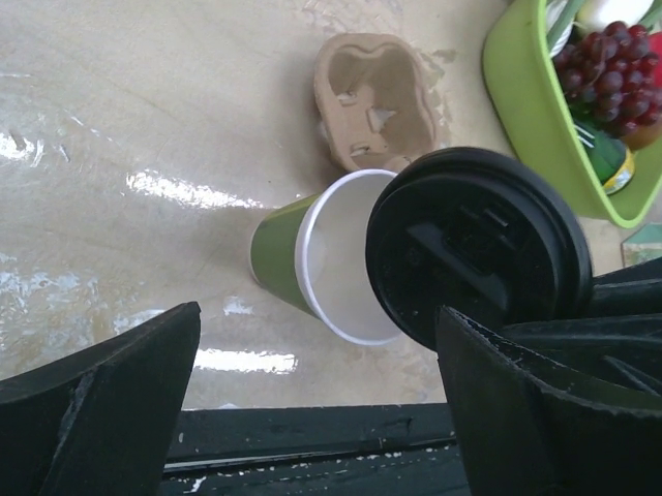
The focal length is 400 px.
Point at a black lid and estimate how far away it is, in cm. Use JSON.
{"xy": [472, 235], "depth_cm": 15.2}
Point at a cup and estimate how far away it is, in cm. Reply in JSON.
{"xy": [302, 238], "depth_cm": 18.1}
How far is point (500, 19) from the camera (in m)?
0.400
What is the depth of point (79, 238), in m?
0.224
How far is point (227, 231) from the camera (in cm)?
27.0
